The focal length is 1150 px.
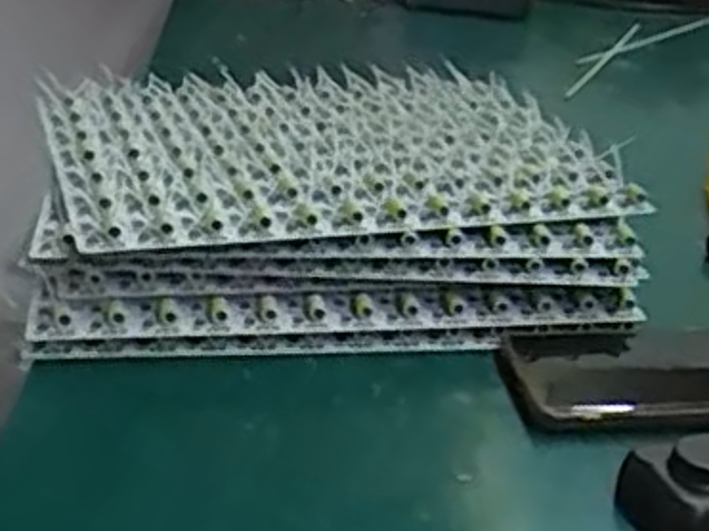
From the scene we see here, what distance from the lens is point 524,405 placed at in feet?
1.63

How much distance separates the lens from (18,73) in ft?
4.76

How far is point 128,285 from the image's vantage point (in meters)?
0.54

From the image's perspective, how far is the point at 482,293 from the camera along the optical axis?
559 millimetres

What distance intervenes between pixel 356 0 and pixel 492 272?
741 millimetres

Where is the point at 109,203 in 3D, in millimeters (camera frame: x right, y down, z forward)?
(-116, -30, 559)

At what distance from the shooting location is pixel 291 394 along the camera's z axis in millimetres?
512

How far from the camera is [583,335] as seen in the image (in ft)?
1.86

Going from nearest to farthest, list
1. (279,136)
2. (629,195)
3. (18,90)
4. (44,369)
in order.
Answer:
1. (44,369)
2. (629,195)
3. (279,136)
4. (18,90)

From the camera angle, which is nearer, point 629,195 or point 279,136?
point 629,195

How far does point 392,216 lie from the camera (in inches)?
22.25

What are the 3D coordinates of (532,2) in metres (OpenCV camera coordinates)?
(0.172, -0.255, 1.106)

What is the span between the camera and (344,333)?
0.54 metres

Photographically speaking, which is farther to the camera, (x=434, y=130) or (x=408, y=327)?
(x=434, y=130)

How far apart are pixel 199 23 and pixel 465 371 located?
0.78m

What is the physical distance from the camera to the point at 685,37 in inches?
45.96

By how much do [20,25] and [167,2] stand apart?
254 millimetres

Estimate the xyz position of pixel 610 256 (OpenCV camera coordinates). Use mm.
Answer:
(127, -4, 565)

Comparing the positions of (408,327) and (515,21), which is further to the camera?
(515,21)

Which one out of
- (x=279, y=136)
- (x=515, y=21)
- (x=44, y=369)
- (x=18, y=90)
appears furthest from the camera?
(x=18, y=90)

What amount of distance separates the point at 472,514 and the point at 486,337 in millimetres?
140

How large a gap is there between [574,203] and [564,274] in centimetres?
4.9

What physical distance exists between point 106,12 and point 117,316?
33.76 inches
